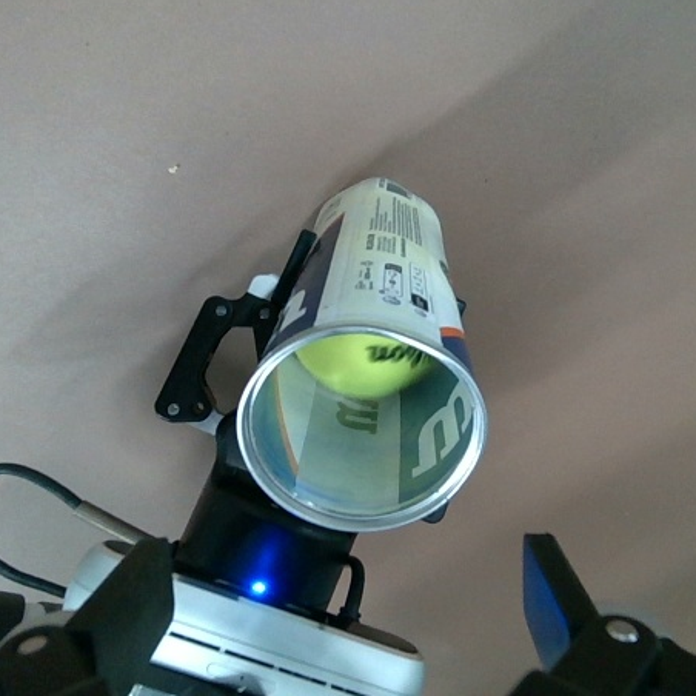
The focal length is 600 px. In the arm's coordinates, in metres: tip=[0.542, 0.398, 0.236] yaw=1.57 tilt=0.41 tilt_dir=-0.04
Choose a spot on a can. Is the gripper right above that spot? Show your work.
Can: at (351, 461)
Spot straight below the gripper: (362, 368)
Gap right in the image: about -0.004 m
Gap up in the image: about -0.023 m
Image right, in the arm's axes = (cos(yaw), sin(yaw)) = (cos(1.57), sin(1.57)) = (0.001, 1.000)
Image up, in the arm's axes = (-sin(yaw), cos(yaw)) = (-1.000, 0.001)
Move = gap right * image right + gap up * image up = -0.004 * (0.001, 1.000) + (-0.023) * (-1.000, 0.001) = (0.023, -0.004) m
Target = tip + move = (0.542, 0.398) + (0.023, -0.004) = (0.565, 0.394) m
Distance to move = sqrt(0.023^2 + (-0.004)^2) = 0.023 m
Lined up (within 0.02 m)? 0.023 >= 0.02, so no
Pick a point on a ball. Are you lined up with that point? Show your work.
Ball: at (376, 356)
Spot straight below the gripper: (362, 368)
Gap right in the image: about 0.006 m
Gap up in the image: about 0.005 m
Image right, in the arm's axes = (cos(yaw), sin(yaw)) = (cos(1.57), sin(1.57)) = (0.001, 1.000)
Image up, in the arm's axes = (-sin(yaw), cos(yaw)) = (-1.000, 0.001)
Move = gap right * image right + gap up * image up = 0.006 * (0.001, 1.000) + 0.005 * (-1.000, 0.001) = (-0.005, 0.006) m
Target = tip + move = (0.542, 0.398) + (-0.005, 0.006) = (0.537, 0.404) m
Distance to move = sqrt((-0.005)^2 + 0.006^2) = 0.008 m
Lined up (within 0.02 m)? 0.008 < 0.02, so yes
